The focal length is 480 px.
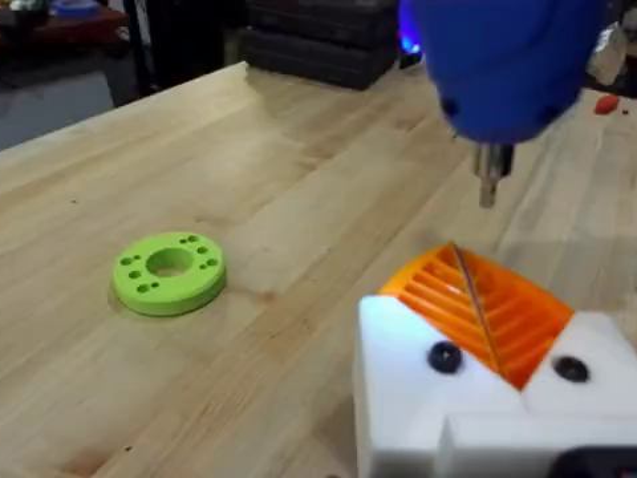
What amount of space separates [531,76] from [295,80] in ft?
2.437

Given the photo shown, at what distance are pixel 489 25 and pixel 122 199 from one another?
46.8cm

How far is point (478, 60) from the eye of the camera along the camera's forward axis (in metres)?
0.113

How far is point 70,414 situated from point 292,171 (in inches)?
13.65

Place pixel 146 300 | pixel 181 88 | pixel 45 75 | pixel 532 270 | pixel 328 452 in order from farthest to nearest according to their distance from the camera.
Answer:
1. pixel 45 75
2. pixel 181 88
3. pixel 532 270
4. pixel 146 300
5. pixel 328 452

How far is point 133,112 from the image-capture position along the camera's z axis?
2.247ft

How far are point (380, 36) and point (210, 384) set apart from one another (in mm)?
642

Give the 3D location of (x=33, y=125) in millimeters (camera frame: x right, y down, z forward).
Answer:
(-832, -332, 1452)

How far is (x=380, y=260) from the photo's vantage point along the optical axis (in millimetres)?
446

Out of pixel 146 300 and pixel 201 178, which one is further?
pixel 201 178

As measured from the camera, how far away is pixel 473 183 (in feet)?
1.865

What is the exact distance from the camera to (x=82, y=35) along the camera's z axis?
1.428 m

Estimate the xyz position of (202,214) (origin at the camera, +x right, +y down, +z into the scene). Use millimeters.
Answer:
(-117, -25, 495)

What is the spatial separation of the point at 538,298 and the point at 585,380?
36mm

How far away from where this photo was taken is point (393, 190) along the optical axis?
1.794 ft

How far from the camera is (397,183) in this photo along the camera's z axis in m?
0.561

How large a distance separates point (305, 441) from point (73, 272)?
252mm

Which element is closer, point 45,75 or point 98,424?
point 98,424

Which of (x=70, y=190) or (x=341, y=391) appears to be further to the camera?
(x=70, y=190)

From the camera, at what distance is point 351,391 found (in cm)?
33.3

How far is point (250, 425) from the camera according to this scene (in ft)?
1.018

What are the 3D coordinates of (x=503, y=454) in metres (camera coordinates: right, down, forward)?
(0.032, 0.037, 0.082)

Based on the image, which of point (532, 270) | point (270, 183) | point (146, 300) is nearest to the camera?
point (146, 300)
